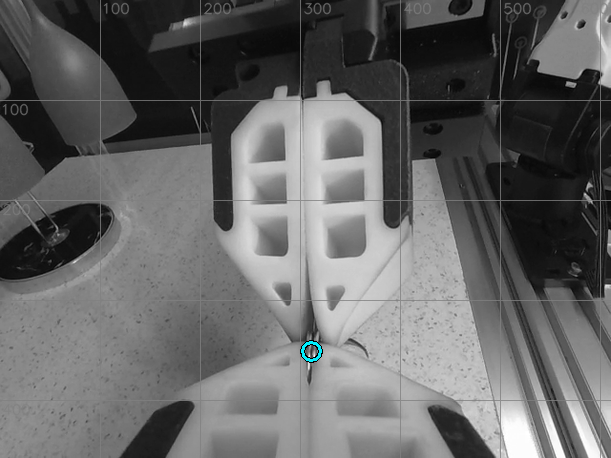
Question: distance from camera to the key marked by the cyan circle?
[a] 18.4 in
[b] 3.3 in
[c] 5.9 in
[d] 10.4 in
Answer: [b] 3.3 in

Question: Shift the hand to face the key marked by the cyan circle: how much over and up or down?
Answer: 0.0 in right and 0.4 in up

